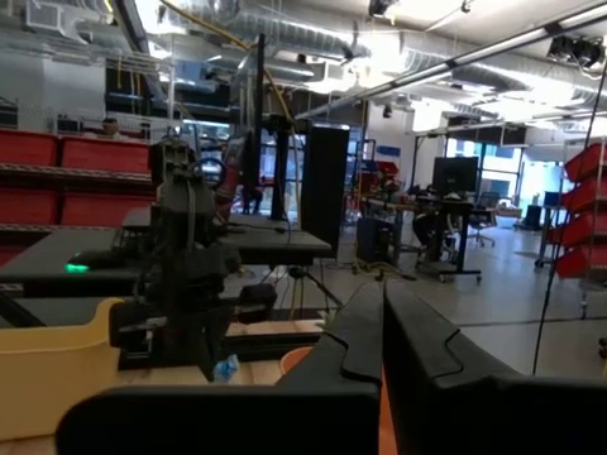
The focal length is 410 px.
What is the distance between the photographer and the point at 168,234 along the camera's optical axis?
478 millimetres

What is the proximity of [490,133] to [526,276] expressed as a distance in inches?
82.85

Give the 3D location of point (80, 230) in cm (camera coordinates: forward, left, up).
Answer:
(142.6, 74.5, -1.1)

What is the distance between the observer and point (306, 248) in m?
1.105

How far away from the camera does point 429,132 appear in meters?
5.675

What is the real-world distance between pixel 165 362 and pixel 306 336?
263mm

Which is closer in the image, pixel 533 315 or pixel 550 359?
pixel 550 359

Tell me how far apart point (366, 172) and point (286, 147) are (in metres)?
4.233

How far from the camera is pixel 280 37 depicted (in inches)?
178.22

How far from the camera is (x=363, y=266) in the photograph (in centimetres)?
481.8

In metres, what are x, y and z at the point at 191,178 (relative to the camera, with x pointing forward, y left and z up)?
(0.500, 0.132, 0.058)

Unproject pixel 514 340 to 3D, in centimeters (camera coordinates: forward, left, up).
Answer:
(297.3, -158.8, -85.4)

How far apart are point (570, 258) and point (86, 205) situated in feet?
12.309

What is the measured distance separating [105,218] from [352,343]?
2650 mm

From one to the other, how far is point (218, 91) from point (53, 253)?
4815 mm

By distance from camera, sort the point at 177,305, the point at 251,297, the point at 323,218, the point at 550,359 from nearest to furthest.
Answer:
the point at 177,305
the point at 251,297
the point at 550,359
the point at 323,218

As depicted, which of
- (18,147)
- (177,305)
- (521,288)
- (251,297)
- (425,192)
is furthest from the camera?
(425,192)

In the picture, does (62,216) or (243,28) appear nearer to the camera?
(62,216)

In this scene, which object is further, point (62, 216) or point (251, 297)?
point (62, 216)

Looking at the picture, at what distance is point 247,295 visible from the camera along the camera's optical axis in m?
0.504

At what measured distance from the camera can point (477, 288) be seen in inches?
167.76

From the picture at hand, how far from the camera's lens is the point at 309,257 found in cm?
111.3

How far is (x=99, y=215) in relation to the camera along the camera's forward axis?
8.040 feet
